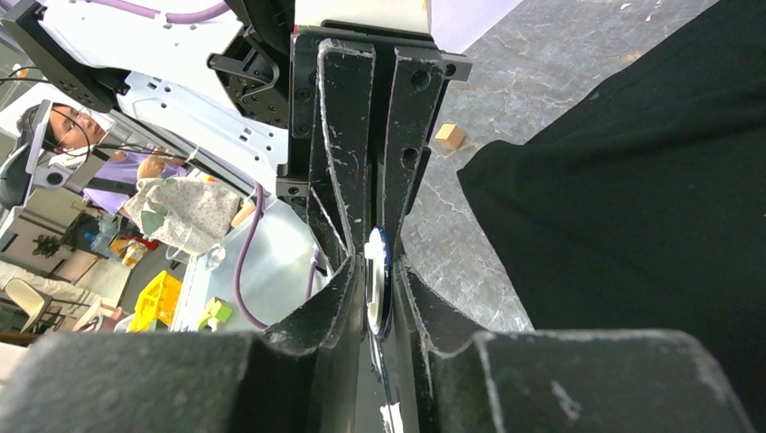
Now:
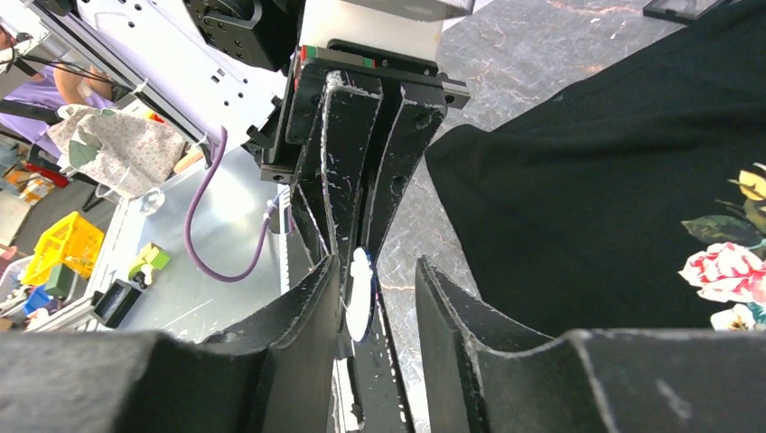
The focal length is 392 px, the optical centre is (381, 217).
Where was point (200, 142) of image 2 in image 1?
[250, 196]
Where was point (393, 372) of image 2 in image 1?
hidden
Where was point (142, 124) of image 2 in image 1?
[200, 186]
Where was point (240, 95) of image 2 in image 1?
[268, 148]
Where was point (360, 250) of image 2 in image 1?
moved
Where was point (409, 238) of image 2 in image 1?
[451, 268]
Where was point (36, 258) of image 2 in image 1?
[136, 316]
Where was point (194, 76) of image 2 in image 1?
[224, 139]
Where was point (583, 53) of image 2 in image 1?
[616, 43]
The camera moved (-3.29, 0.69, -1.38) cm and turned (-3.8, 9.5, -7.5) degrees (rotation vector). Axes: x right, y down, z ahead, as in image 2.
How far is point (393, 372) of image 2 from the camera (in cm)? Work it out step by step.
In image 1: hidden, so can't triangulate
Depth ≈ 37.6 cm
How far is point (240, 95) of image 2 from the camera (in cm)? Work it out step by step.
In image 1: (268, 148)
Lens distortion: small
With the camera's turn undone = (268, 148) rotated by (3.8, -9.5, 7.5) degrees = (204, 96)
Disparity in x = 204 − 240 = -36 px
Pixels from centre = 204 − 381 = -177 px
Depth = (focal length × move right − pixels from centre × move ahead) / disparity = (392 × (-3.29) − (-177) × (-1.38)) / (-36) = (-1289.68 − 244.26) / (-36) = -1533.94 / (-36) = 42.6 cm
